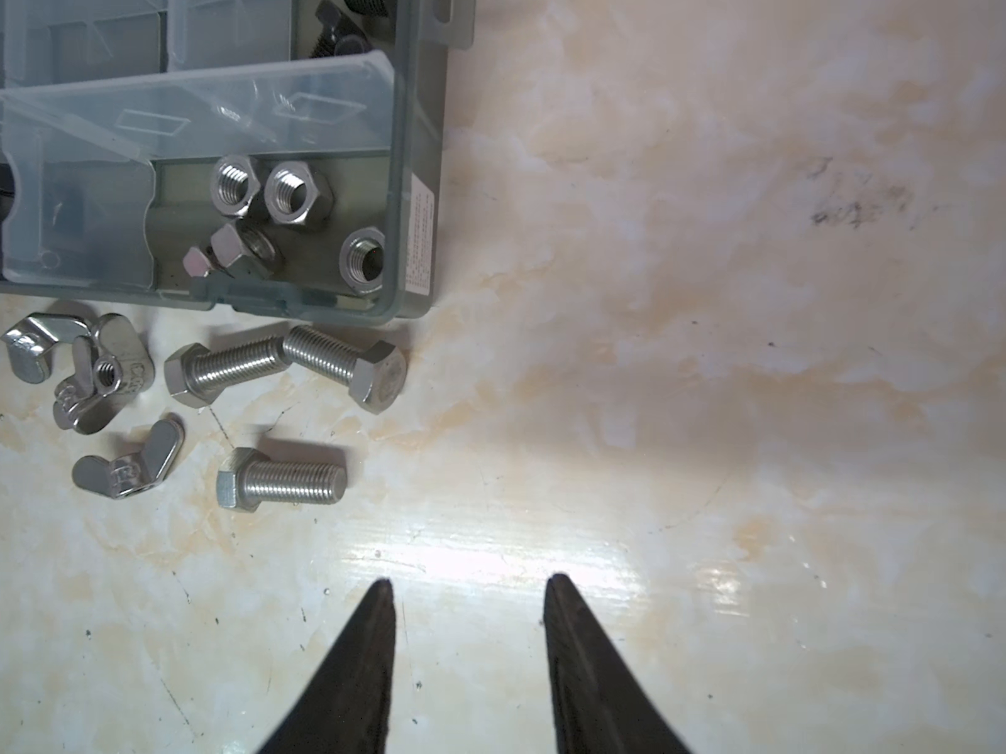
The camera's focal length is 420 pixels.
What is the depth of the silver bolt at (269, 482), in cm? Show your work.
Physical size: about 5.2 cm
Opposite edges: (217, 475), (344, 492)
Apparent size = sqrt((344 - 217)^2 + (492 - 475)^2) = 128 px
Depth = focal length * physical size / apparent size = 420 * 5.2 / 128 = 17.1 cm
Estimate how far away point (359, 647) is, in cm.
7.3
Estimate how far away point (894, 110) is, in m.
0.135
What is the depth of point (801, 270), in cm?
14.3
